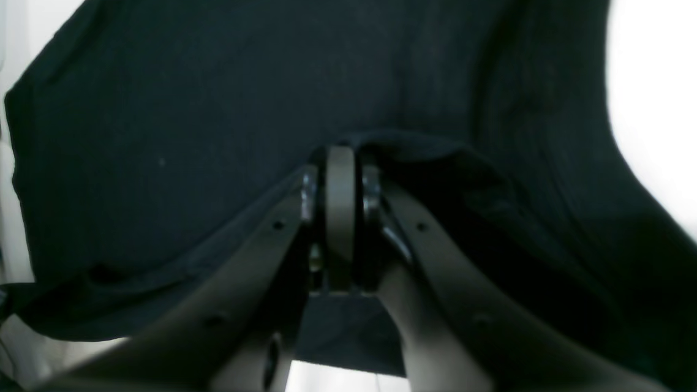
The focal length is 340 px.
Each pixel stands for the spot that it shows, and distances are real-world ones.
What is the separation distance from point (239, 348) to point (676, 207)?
0.511 feet

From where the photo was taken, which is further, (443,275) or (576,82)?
(576,82)

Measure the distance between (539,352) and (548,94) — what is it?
11.5 centimetres

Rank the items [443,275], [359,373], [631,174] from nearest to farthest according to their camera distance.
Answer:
[443,275] → [631,174] → [359,373]

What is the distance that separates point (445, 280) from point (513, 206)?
88 millimetres

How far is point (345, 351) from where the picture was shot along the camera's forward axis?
0.623ft

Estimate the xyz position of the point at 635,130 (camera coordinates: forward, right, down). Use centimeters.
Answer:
(12.7, 11.0, -2.5)

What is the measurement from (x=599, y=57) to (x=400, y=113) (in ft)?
0.270

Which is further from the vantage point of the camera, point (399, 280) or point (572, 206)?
point (572, 206)

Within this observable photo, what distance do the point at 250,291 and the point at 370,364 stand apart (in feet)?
0.474

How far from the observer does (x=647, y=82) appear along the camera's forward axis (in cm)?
12.5

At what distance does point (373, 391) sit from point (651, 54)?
0.204 meters

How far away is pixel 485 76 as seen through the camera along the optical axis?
5.58 inches

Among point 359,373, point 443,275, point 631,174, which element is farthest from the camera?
point 359,373

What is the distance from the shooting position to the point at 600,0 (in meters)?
0.131

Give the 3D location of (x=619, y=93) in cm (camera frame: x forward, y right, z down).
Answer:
(13.0, 10.5, -4.0)

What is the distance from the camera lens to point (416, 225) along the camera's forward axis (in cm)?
8.2

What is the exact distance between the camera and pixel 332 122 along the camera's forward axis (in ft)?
0.616

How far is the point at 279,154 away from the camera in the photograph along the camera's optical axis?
20.4cm

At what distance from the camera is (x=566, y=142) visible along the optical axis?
13.1 cm

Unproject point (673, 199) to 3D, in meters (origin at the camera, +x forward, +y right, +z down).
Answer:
(0.122, 0.120, 0.001)

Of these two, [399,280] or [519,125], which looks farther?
[519,125]

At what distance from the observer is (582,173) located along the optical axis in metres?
0.128
